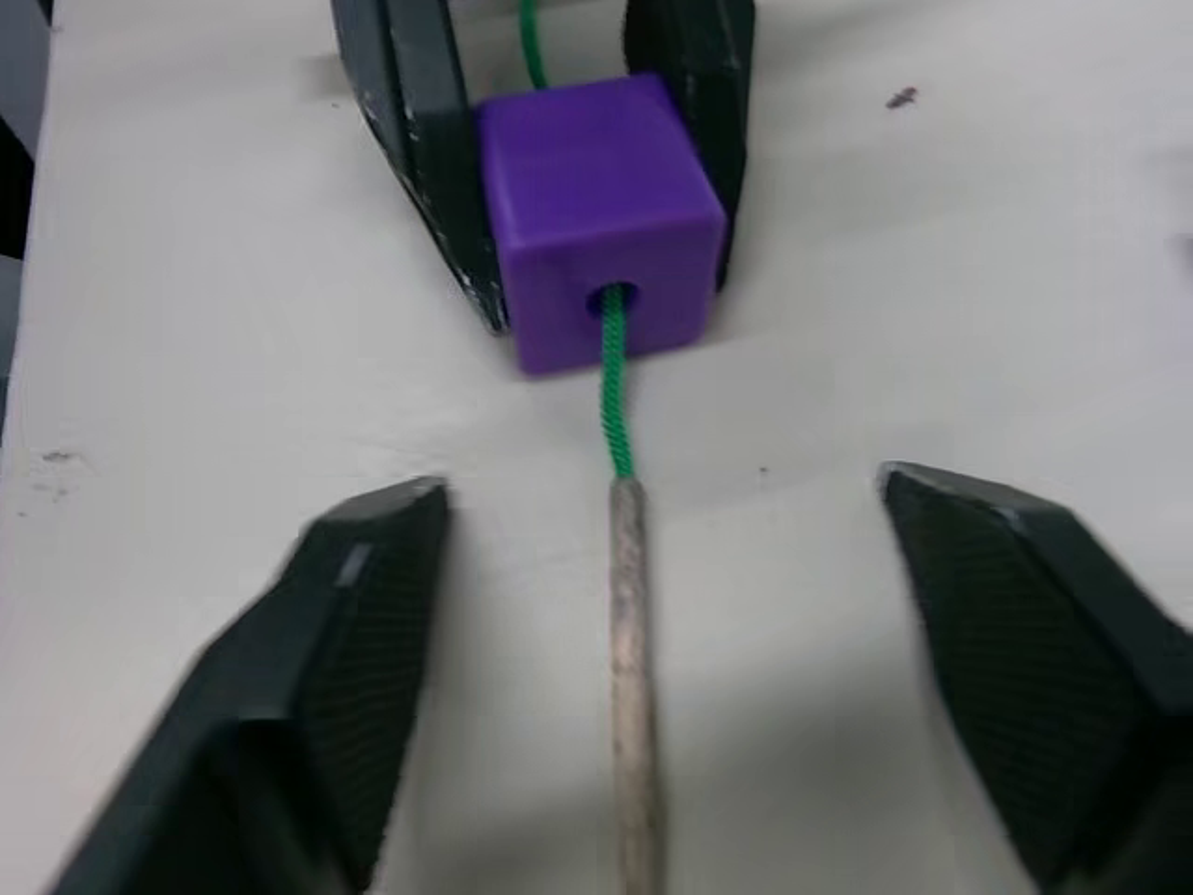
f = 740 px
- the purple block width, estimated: 29 mm
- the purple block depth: 96 mm
